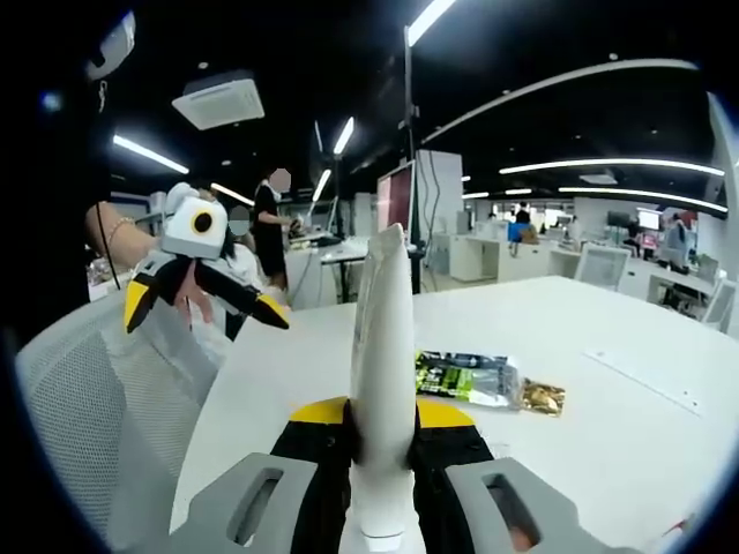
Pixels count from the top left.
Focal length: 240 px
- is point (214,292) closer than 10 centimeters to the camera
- No
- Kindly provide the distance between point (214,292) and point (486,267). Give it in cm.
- approx 406.4 centimeters
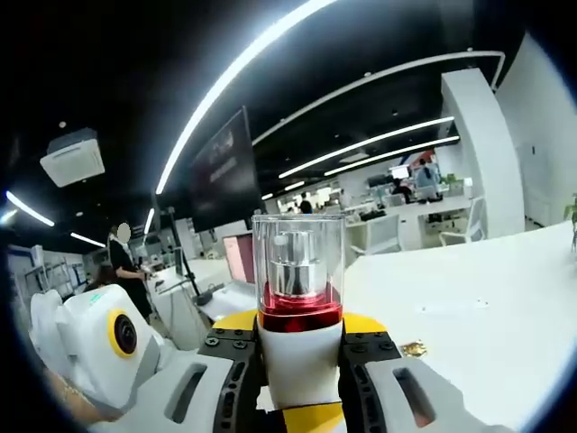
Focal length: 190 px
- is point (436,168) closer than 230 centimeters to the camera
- No
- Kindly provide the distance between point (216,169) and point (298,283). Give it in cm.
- approx 70.0 centimeters
